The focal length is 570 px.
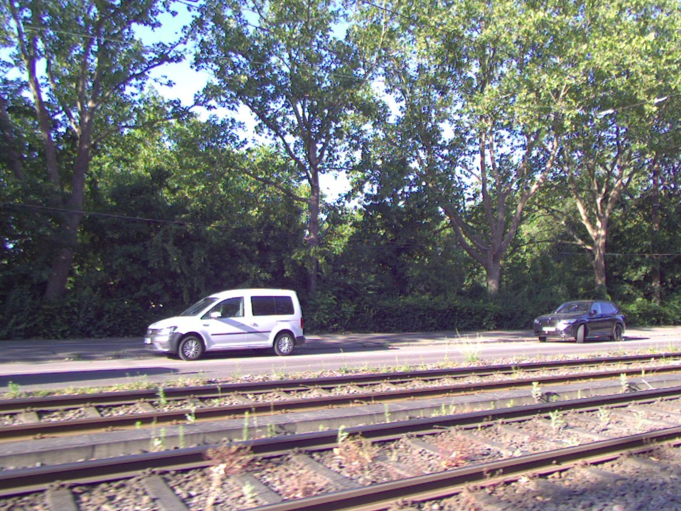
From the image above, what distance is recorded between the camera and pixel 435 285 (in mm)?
27695

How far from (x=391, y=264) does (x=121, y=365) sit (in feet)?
64.3

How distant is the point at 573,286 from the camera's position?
34245 millimetres

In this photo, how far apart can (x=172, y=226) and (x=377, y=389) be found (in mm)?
13897

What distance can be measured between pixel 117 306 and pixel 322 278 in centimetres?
897

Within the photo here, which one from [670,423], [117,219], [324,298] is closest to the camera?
[670,423]

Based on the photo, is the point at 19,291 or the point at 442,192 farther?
the point at 442,192

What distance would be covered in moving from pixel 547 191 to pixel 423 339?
23.6 m

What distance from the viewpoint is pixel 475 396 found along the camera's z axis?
735 centimetres

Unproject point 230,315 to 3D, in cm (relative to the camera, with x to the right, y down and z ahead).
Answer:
(-290, 151, 1480)

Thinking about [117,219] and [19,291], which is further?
[117,219]

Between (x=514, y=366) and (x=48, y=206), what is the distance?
13842 mm

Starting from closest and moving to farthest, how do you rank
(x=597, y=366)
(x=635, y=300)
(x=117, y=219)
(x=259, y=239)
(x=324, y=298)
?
1. (x=597, y=366)
2. (x=117, y=219)
3. (x=324, y=298)
4. (x=259, y=239)
5. (x=635, y=300)

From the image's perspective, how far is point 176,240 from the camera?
2197 cm

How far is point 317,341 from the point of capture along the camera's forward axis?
18.6 m

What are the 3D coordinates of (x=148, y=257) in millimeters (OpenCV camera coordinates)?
(-6602, 69, 19193)

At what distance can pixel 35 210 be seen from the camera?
16.7m

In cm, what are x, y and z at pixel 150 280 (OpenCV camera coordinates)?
(-655, 83, 1933)

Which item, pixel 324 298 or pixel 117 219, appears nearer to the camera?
pixel 117 219

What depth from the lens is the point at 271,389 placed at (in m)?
8.32

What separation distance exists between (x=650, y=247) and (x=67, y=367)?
121 ft

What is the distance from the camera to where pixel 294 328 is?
52.0 feet

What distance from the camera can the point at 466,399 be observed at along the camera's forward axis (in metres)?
7.20
